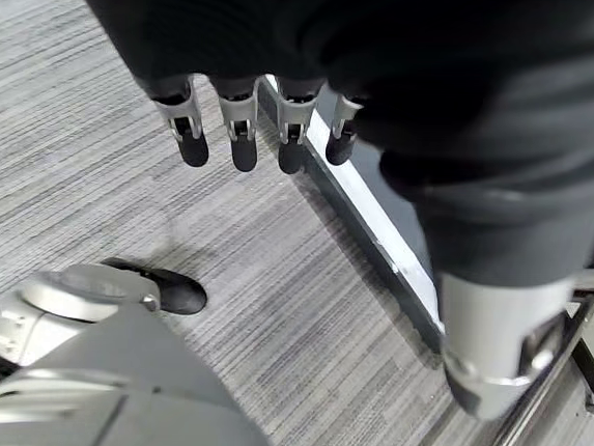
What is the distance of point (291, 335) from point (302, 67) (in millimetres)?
615

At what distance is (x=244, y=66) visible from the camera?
0.081 meters

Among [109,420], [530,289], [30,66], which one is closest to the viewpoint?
[530,289]

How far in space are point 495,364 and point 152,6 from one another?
0.086 meters

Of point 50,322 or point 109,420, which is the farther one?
point 50,322

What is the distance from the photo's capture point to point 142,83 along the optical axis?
95 millimetres

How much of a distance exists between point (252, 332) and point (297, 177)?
326mm

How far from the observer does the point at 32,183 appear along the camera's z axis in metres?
0.520

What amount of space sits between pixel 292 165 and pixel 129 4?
116mm

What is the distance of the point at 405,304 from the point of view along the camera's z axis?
2.247 ft

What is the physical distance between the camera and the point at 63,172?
1.765 ft

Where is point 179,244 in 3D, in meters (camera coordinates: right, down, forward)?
(-0.213, 0.039, 0.586)

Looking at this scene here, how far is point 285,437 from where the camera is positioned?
60.2 centimetres

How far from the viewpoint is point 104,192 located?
0.555m

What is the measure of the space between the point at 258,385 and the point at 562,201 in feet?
2.132

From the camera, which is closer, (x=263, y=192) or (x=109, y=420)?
(x=109, y=420)

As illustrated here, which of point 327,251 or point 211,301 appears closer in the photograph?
point 211,301

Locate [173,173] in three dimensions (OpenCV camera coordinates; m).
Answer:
(-0.227, -0.090, 0.600)

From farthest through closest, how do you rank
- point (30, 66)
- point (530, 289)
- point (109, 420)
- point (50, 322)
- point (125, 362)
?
point (30, 66)
point (50, 322)
point (125, 362)
point (109, 420)
point (530, 289)

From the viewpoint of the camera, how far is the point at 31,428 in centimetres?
11.6

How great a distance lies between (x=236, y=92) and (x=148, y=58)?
6.4 centimetres

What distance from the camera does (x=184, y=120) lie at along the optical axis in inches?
5.40

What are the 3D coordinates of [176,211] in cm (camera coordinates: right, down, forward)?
(-22.0, -2.2, 59.3)
